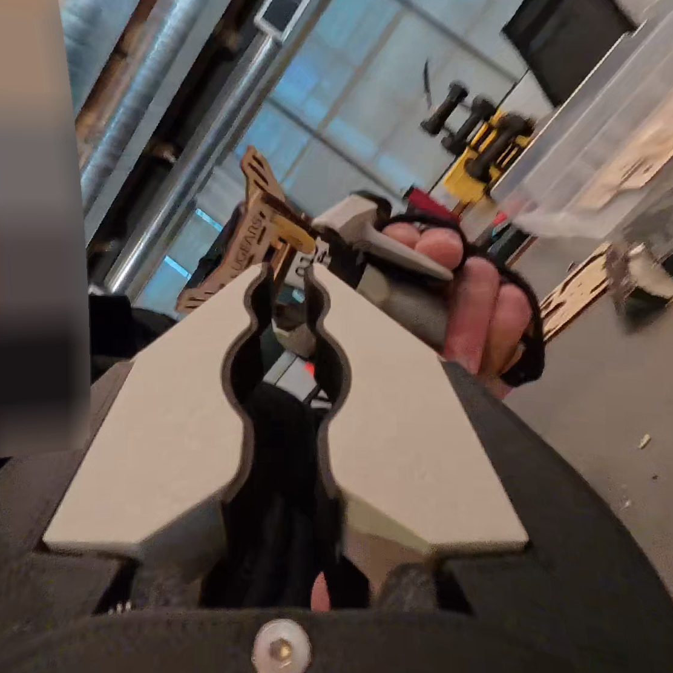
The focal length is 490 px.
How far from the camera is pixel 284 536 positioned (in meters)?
0.375

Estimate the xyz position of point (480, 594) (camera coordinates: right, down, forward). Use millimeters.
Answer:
(16, 31, 62)

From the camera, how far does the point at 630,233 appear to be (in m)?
0.407

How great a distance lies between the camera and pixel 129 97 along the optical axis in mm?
3151

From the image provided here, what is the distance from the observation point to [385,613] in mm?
56

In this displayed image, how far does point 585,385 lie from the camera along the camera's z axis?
1.211ft

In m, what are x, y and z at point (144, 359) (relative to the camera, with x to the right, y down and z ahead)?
(-0.038, 0.004, 0.092)

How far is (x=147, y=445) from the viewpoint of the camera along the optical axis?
74mm

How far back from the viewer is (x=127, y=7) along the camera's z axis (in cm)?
260.3

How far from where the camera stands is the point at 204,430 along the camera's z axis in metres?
0.078

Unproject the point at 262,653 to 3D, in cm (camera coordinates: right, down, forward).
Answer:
(-0.8, 3.2, 5.1)

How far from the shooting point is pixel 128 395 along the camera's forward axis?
0.273 ft
